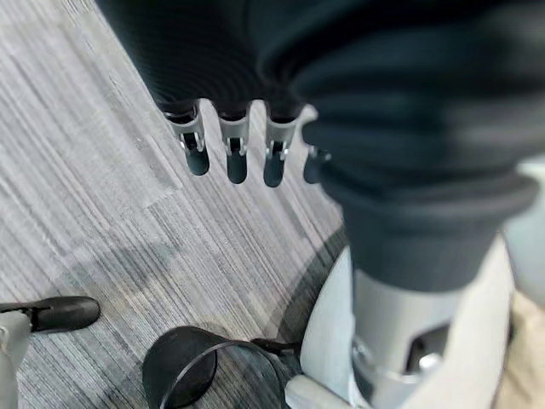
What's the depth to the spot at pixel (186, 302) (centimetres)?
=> About 58.5 cm.
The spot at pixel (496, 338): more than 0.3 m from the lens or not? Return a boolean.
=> True
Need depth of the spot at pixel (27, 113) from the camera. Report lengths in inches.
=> Looks like 19.0 in.
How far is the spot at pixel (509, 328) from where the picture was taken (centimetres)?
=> 51.2 cm.
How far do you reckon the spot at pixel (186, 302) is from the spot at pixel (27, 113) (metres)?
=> 0.466 m
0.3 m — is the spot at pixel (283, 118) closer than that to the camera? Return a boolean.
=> True
